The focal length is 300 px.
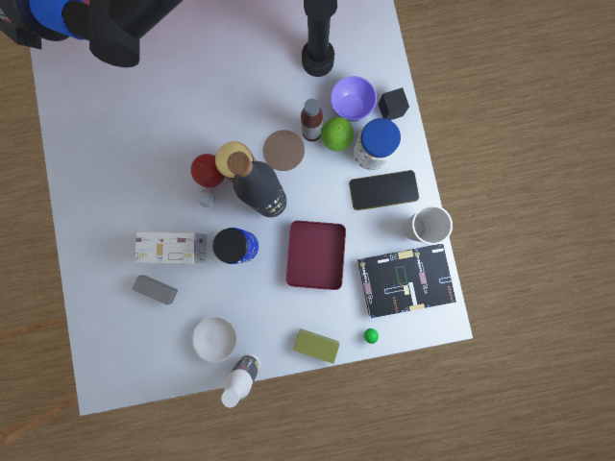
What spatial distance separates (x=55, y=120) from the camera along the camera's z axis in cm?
71.3

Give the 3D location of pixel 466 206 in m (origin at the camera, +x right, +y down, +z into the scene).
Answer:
(0.803, -0.119, 1.498)

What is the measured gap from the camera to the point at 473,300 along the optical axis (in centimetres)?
146.5

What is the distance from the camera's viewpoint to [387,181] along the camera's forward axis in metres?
0.680

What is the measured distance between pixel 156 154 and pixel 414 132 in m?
0.612

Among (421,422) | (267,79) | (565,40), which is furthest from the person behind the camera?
(565,40)

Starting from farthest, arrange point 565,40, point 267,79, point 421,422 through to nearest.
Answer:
1. point 565,40
2. point 421,422
3. point 267,79

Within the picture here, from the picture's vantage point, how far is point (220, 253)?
0.570 meters

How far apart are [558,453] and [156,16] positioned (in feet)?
7.162

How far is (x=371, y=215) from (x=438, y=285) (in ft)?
0.690

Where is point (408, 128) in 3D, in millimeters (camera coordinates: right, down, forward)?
(238, -240, 696)

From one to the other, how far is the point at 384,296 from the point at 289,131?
434 mm

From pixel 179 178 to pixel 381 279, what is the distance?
1.709ft

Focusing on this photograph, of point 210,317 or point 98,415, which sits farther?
point 98,415

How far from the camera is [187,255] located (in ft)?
2.013

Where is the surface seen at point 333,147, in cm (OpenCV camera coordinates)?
(5.8, -18.2, 64.9)

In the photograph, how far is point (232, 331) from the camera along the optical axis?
2.170 ft

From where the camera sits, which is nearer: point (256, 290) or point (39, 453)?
point (256, 290)

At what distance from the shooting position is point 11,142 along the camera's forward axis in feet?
5.135

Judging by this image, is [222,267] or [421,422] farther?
[421,422]

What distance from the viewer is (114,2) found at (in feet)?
1.241

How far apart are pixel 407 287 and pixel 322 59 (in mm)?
543

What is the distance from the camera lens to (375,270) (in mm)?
648
